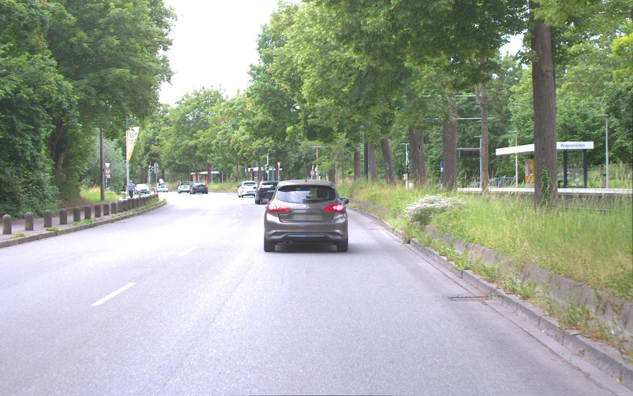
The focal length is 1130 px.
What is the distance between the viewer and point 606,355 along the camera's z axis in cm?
911

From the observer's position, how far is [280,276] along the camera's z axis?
18.0m

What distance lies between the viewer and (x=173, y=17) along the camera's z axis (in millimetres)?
62190

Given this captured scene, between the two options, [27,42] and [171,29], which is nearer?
[27,42]

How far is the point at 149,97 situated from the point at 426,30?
34.5 meters

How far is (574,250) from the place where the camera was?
13.3 meters

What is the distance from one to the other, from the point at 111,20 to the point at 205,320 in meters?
42.4

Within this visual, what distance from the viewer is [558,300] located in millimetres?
11658

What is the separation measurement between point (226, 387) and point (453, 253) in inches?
496

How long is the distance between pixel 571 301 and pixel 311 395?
3487 millimetres

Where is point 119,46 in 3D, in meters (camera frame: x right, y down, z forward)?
(-9.06, -6.82, 52.44)

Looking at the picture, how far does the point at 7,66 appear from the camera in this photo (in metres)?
38.7

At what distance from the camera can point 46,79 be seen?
40.3 meters

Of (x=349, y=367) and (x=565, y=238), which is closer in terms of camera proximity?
(x=349, y=367)

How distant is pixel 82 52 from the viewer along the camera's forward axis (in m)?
53.8

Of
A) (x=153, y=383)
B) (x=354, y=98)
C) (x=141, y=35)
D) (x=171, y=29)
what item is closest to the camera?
(x=153, y=383)

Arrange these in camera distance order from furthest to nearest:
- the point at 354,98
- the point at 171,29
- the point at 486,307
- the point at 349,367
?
1. the point at 171,29
2. the point at 354,98
3. the point at 486,307
4. the point at 349,367

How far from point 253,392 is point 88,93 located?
149 ft

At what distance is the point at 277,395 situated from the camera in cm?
810

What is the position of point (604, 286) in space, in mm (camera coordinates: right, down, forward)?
(2815, 894, 10977)

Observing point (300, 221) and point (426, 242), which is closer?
point (300, 221)

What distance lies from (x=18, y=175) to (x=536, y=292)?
1326 inches

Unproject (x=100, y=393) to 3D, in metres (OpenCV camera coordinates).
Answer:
(-1.56, 1.44, 8.22)
